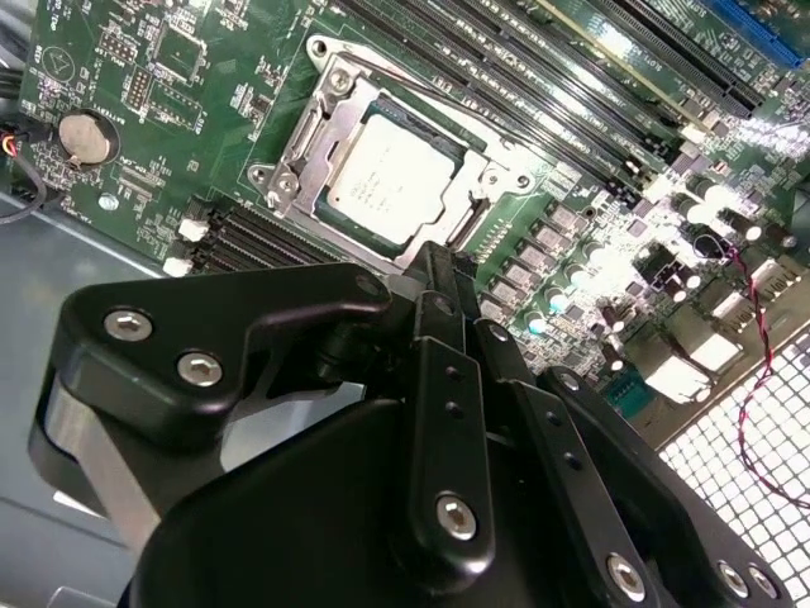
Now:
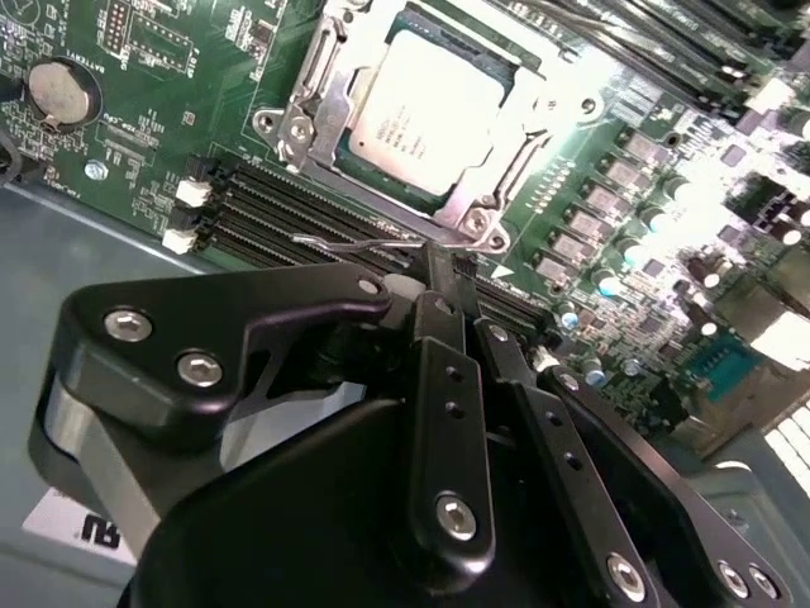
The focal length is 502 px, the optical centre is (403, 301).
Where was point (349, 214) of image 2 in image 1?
[324, 253]
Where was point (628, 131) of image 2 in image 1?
[554, 203]
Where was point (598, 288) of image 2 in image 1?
[528, 326]
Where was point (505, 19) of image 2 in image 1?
[458, 111]
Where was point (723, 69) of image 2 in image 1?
[626, 163]
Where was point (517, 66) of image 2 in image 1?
[466, 148]
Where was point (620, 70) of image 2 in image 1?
[548, 156]
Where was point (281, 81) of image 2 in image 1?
[274, 144]
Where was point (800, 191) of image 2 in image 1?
[688, 260]
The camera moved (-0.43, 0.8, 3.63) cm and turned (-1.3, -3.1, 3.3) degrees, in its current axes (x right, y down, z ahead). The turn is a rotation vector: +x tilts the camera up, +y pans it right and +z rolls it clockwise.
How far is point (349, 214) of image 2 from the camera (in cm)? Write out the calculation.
Match in image 1: (324, 253)
Lens distortion: small
With the camera's turn undone = (324, 253) rotated by (1.3, 3.1, -3.3) degrees = (349, 246)
Shift in y = 246 - 214 = 32 px
Pixels from centre = 246 - 301 = -55 px
Depth = (focal length * move down - pixels from centre * move ahead) / shift = (502 * 0.8 - (-55) * 3.63) / 32 = (401.6 - (-199.65)) / 32 = 601.25 / 32 = 18.8 cm
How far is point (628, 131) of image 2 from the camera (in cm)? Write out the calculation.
Match in image 1: (554, 203)
Lens distortion: small
With the camera's turn undone = (554, 203) rotated by (1.3, 3.1, -3.3) degrees = (579, 180)
Shift in x = 579 - 628 = -49 px
Pixels from centre = 579 - 403 = 176 px
Depth = (focal length * move right - pixels from centre * move ahead) / shift = (502 * (-0.43) - 176 * 3.63) / (-49) = (-215.86 - 638.88) / (-49) = -854.74 / (-49) = 17.4 cm
